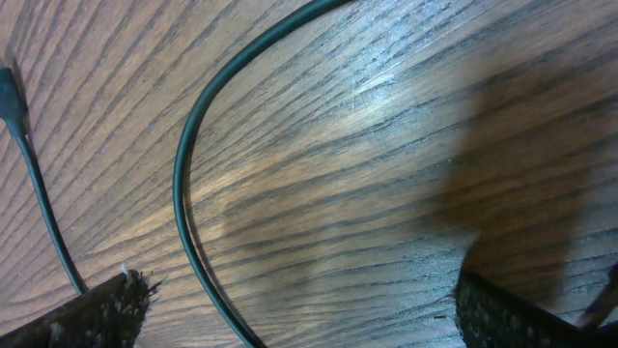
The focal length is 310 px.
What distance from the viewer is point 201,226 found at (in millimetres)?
137

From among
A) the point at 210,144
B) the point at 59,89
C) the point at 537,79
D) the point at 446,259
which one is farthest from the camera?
the point at 59,89

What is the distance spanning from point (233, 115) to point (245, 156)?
0.051 ft

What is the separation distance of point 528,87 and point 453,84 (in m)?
0.017

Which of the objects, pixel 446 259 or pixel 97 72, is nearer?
pixel 446 259

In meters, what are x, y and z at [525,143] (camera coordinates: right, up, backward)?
(0.058, 0.008, -0.081)

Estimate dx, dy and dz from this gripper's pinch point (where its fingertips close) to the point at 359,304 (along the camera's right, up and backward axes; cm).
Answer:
(2.0, -1.4, -2.1)

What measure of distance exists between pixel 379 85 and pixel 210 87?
0.059m

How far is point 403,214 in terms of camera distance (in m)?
0.099

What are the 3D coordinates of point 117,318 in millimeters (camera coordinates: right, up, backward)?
(-49, -38, -80)

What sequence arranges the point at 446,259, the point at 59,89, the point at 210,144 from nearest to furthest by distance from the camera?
the point at 446,259 → the point at 210,144 → the point at 59,89

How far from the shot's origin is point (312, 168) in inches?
4.24

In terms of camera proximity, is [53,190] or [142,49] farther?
[53,190]

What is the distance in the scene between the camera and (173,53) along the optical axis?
4.63 inches

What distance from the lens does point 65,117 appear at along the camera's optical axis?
0.504ft

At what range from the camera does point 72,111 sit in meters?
0.150

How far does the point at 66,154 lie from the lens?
16.2 cm

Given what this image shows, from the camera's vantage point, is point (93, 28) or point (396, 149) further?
point (93, 28)

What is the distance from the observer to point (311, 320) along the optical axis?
0.127 metres

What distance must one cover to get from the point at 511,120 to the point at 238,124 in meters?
0.085

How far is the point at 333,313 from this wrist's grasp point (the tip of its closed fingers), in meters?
0.035

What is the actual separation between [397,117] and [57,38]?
0.154m

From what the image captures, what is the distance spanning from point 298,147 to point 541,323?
0.256 feet

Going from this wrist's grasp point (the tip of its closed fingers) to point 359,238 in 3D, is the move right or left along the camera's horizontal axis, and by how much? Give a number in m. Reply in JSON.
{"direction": "right", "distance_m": 0.019}

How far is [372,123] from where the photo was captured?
96mm

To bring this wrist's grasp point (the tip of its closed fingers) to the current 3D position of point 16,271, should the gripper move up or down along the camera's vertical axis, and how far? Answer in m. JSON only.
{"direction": "down", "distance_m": 0.036}

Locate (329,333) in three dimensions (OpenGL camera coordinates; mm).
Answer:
(9, -64, -124)
